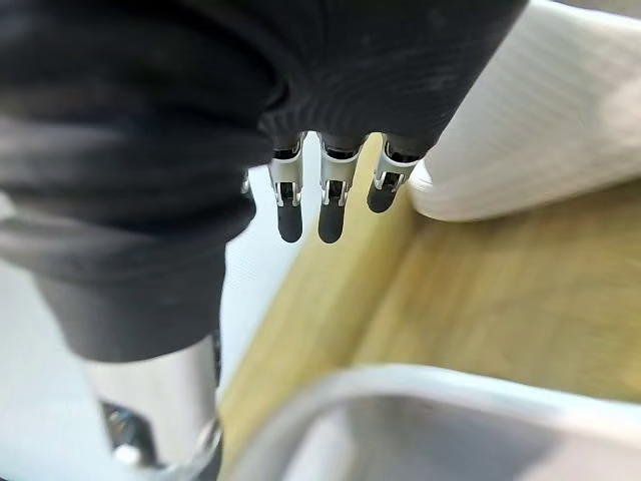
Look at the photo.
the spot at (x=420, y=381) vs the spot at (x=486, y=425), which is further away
spot at (x=420, y=381)

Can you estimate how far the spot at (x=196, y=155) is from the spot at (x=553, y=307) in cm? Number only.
10.8

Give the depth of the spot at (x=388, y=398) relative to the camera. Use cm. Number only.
13.1

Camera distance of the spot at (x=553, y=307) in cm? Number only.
9.3

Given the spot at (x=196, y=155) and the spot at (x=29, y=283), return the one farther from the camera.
spot at (x=29, y=283)

